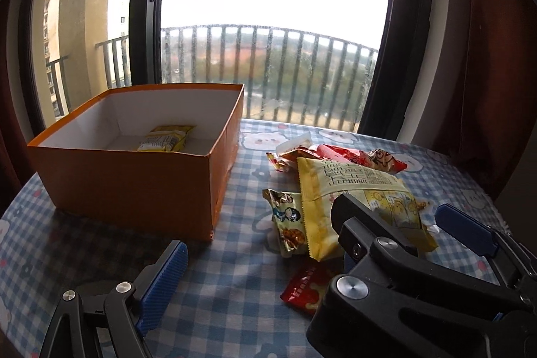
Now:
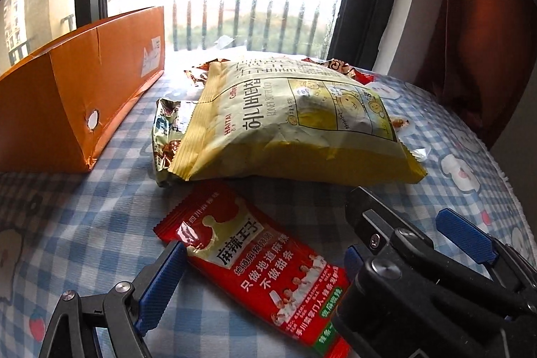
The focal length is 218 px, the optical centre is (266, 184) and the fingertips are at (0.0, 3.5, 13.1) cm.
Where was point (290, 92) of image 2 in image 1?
[368, 204]
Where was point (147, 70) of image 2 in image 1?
[233, 146]
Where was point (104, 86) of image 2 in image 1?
[222, 173]
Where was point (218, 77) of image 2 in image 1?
[309, 175]
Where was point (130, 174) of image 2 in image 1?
[251, 247]
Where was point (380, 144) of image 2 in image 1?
[413, 233]
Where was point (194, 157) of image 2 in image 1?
[318, 246]
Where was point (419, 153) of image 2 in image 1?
[434, 229]
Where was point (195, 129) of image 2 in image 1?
[311, 225]
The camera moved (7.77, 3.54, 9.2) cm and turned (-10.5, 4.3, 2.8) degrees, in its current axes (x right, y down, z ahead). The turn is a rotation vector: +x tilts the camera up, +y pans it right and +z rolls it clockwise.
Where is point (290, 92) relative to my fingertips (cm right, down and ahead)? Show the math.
Match in image 1: (368, 204)
Lens distortion: too large to triangulate
Depth ≈ 13.0 cm
Right of the camera ≈ 1.6 cm
Down from the camera ≈ -5.9 cm
Offset = (right, down, depth) − fingertips = (1.6, -5.9, 13.0) − (0.0, 3.5, 13.1) = (1.6, -9.4, -0.1) cm
Would the fingertips close on that exact spot? no
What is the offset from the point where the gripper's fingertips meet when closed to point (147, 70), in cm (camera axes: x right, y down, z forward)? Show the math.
Match in image 1: (233, 146)
Lens distortion: too large to triangulate
Depth ≈ 22.3 cm
Right of the camera ≈ -15.5 cm
Down from the camera ≈ -14.9 cm
Offset = (right, down, depth) − fingertips = (-15.5, -14.9, 22.3) − (0.0, 3.5, 13.1) = (-15.5, -18.4, 9.2) cm
Would the fingertips close on that exact spot? no
